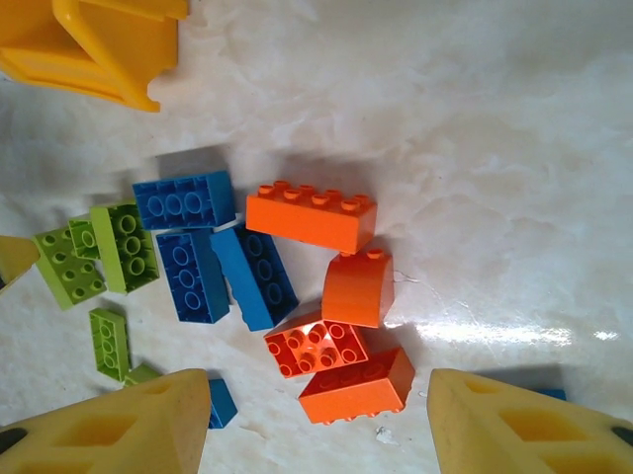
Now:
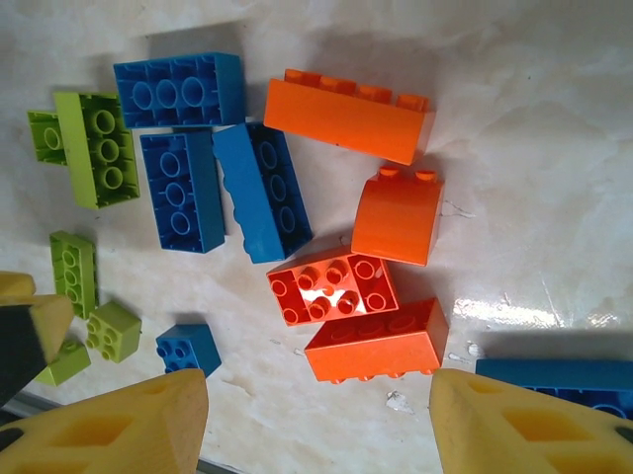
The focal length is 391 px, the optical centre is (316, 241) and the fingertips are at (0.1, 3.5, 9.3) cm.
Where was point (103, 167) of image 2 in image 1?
[129, 259]
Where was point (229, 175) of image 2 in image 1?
[224, 265]
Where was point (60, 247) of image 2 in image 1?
[98, 322]
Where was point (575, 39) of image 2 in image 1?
[466, 150]
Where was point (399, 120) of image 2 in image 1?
[342, 223]
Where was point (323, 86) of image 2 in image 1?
[286, 199]
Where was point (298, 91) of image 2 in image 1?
[268, 204]
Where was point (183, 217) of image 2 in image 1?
[194, 296]
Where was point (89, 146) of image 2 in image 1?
[117, 245]
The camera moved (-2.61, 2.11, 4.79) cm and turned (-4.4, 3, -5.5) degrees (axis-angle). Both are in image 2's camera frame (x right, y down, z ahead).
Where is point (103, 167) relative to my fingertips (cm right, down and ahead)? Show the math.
In image 1: (129, 259)
Lens distortion: small
Without the rotation = (129, 259) rotated by (4.4, -3, 5.5) degrees = (104, 210)
Parallax in y = 210 - 167 = 43 px
Pixels from centre = 210 - 241 = -31 px
Depth = (focal length * move down - pixels from centre * move ahead) / parallax = (391 * 2.11 - (-31) * 4.79) / 43 = (825.01 - (-148.49)) / 43 = 973.5 / 43 = 22.6 cm
Right of the camera: about -12.5 cm
Down from the camera: about -4.3 cm
From the fingertips = (right, down, depth) - fingertips = (-12.5, -4.3, 22.6) - (0.1, 3.5, 9.3) = (-12.6, -7.8, 13.3) cm
Would the fingertips close on that exact spot? no
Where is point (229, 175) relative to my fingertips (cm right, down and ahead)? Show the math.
In image 1: (224, 265)
Lens distortion: small
Without the rotation = (224, 265) rotated by (4.4, -3, 5.5) degrees = (202, 225)
Parallax in y = 225 - 175 = 50 px
Pixels from centre = 225 - 241 = -16 px
Depth = (focal length * move down - pixels from centre * move ahead) / parallax = (391 * 2.11 - (-16) * 4.79) / 50 = (825.01 - (-76.64)) / 50 = 901.65 / 50 = 18.0 cm
Right of the camera = (x - centre x) * depth / focal length = (229 - 316) * 18.0 / 391 = -4.0 cm
Down from the camera = (y - centre y) * depth / focal length = (175 - 241) * 18.0 / 391 = -3.0 cm
From the fingertips = (right, down, depth) - fingertips = (-4.0, -3.0, 18.0) - (0.1, 3.5, 9.3) = (-4.1, -6.5, 8.7) cm
Would the fingertips close on that exact spot? no
